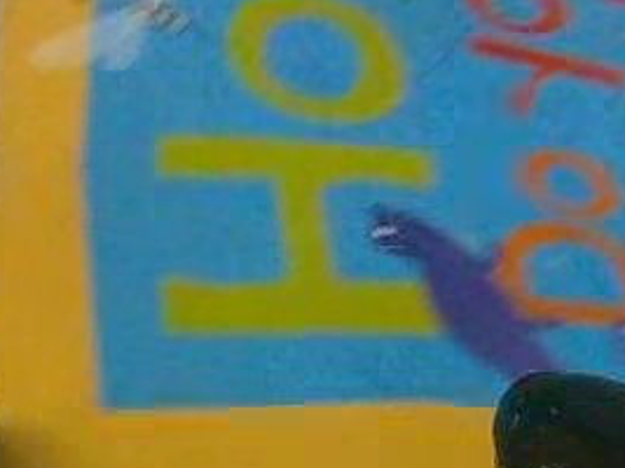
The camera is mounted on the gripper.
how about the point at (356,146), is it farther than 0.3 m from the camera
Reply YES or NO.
NO
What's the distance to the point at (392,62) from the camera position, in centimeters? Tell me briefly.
From the viewpoint of this photo, the point at (392,62) is 16.6 cm away.
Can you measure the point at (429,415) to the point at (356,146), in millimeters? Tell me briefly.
Going straight from the point at (429,415) to the point at (356,146) covers 46 mm.
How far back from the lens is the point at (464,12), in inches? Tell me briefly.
Seen from the camera, the point at (464,12) lies at a depth of 7.1 in.
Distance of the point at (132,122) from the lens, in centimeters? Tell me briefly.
The point at (132,122) lies at roughly 14.7 cm from the camera.
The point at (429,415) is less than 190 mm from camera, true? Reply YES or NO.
YES
